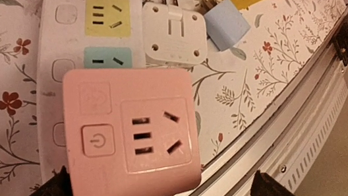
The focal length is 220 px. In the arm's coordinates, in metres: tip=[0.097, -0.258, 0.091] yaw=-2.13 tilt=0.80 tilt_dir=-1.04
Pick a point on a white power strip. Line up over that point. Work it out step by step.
White power strip: at (71, 18)
Going straight down, the gripper lands at: (162, 187)
Gap right in the image: about -0.045 m
Gap up in the image: about 0.102 m
Image right, in the arm's axes = (cos(yaw), sin(yaw)) = (cos(-2.13), sin(-2.13)) = (-0.531, -0.848)
Image up, in the arm's axes = (-sin(yaw), cos(yaw)) = (0.848, -0.531)
Move = gap right * image right + gap up * image up = -0.045 * (-0.531, -0.848) + 0.102 * (0.848, -0.531) = (0.110, -0.016) m
Goal = tip + move = (0.097, -0.258) + (0.110, -0.016) = (0.207, -0.274) m
Length of the move = sqrt(0.110^2 + (-0.016)^2) = 0.111 m
Lined up before moving (within 0.02 m)? 0.111 >= 0.02, so no
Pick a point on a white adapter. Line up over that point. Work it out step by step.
White adapter: at (173, 34)
Going straight down, the gripper lands at: (162, 187)
Gap right in the image: about 0.041 m
Gap up in the image: about 0.107 m
Image right, in the arm's axes = (cos(yaw), sin(yaw)) = (cos(-2.13), sin(-2.13)) = (-0.531, -0.848)
Image up, in the arm's axes = (-sin(yaw), cos(yaw)) = (0.848, -0.531)
Move = gap right * image right + gap up * image up = 0.041 * (-0.531, -0.848) + 0.107 * (0.848, -0.531) = (0.069, -0.092) m
Goal = tip + move = (0.097, -0.258) + (0.069, -0.092) = (0.166, -0.350) m
Length of the move = sqrt(0.069^2 + (-0.092)^2) = 0.115 m
Lined up before moving (within 0.02 m)? 0.115 >= 0.02, so no
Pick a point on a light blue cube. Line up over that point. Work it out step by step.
Light blue cube: at (225, 26)
Going straight down, the gripper lands at: (162, 187)
Gap right in the image: about 0.093 m
Gap up in the image: about 0.122 m
Image right, in the arm's axes = (cos(yaw), sin(yaw)) = (cos(-2.13), sin(-2.13)) = (-0.531, -0.848)
Image up, in the arm's axes = (-sin(yaw), cos(yaw)) = (0.848, -0.531)
Move = gap right * image right + gap up * image up = 0.093 * (-0.531, -0.848) + 0.122 * (0.848, -0.531) = (0.054, -0.144) m
Goal = tip + move = (0.097, -0.258) + (0.054, -0.144) = (0.151, -0.402) m
Length of the move = sqrt(0.054^2 + (-0.144)^2) = 0.154 m
Lined up before moving (within 0.02 m)? 0.154 >= 0.02, so no
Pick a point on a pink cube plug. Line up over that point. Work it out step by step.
Pink cube plug: at (130, 136)
Going straight down, the gripper lands at: (162, 187)
Gap right in the image: about -0.017 m
Gap up in the image: about 0.025 m
Image right, in the arm's axes = (cos(yaw), sin(yaw)) = (cos(-2.13), sin(-2.13)) = (-0.531, -0.848)
Image up, in the arm's axes = (-sin(yaw), cos(yaw)) = (0.848, -0.531)
Move = gap right * image right + gap up * image up = -0.017 * (-0.531, -0.848) + 0.025 * (0.848, -0.531) = (0.030, 0.001) m
Goal = tip + move = (0.097, -0.258) + (0.030, 0.001) = (0.127, -0.257) m
Length of the move = sqrt(0.030^2 + 0.001^2) = 0.030 m
Lined up before moving (within 0.02 m)? 0.030 >= 0.02, so no
